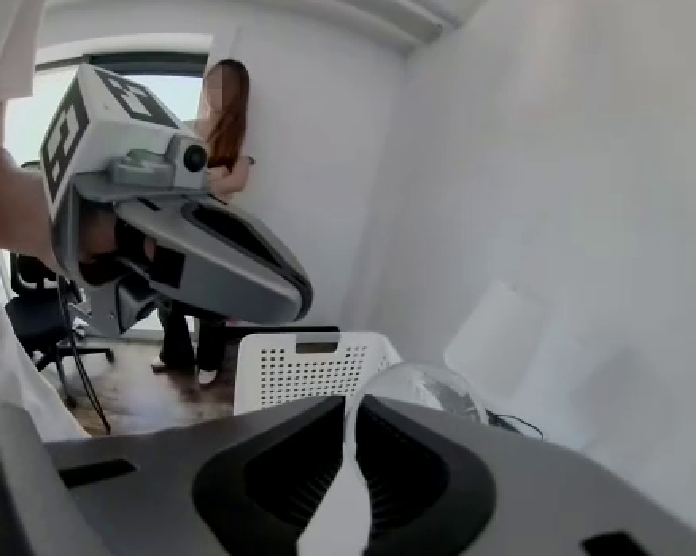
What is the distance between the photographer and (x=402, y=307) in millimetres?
1077

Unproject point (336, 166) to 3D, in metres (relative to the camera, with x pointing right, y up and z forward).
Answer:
(-0.070, 0.633, 1.290)

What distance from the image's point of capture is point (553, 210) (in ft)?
1.582

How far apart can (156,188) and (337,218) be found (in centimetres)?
132.4

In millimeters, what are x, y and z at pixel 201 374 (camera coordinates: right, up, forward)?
(-828, -536, 1187)

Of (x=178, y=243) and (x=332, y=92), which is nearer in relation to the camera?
(x=178, y=243)

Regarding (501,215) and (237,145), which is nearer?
(501,215)

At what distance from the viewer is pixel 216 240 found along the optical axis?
0.116 meters

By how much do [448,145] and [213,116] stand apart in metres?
1.019

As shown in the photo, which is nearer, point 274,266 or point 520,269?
point 274,266

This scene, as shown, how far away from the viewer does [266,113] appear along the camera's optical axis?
1.058 meters

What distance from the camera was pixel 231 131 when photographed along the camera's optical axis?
89.3 centimetres

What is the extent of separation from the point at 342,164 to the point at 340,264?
608 millimetres

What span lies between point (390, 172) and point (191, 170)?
4.257 feet

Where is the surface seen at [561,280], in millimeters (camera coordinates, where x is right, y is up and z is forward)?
(514, -5, 461)

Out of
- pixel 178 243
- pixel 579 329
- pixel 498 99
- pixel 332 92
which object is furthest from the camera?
pixel 332 92

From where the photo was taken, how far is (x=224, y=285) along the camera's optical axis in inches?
4.24

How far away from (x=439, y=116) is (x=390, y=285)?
82.2 cm

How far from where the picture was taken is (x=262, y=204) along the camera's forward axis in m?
1.232

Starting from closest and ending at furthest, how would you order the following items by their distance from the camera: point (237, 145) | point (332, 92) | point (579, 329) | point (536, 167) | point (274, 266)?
point (274, 266) → point (579, 329) → point (536, 167) → point (237, 145) → point (332, 92)

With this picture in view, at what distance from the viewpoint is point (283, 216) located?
1298 mm

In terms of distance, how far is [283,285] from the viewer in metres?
0.118

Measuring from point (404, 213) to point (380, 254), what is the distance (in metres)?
0.280
